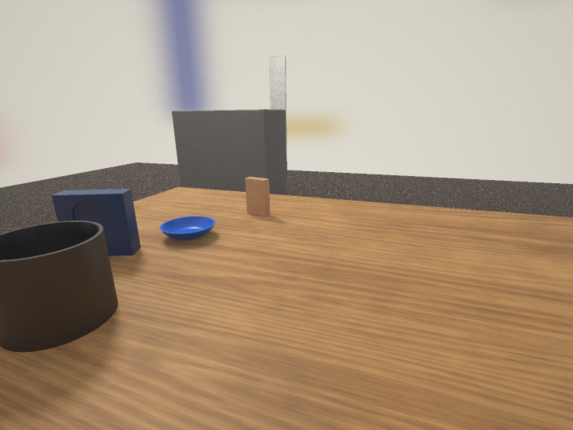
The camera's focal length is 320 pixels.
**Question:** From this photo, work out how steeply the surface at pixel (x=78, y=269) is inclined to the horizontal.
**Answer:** around 90°

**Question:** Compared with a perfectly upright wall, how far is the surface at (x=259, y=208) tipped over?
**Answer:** around 0°

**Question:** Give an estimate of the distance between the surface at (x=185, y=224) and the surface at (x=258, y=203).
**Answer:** around 5.1 inches

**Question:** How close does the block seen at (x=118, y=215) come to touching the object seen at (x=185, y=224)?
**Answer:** around 1.1 inches

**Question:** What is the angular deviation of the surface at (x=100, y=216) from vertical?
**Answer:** around 0°

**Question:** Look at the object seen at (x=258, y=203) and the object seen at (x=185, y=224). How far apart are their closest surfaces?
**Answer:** around 3.6 inches

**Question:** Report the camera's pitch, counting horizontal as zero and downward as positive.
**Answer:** around 18°

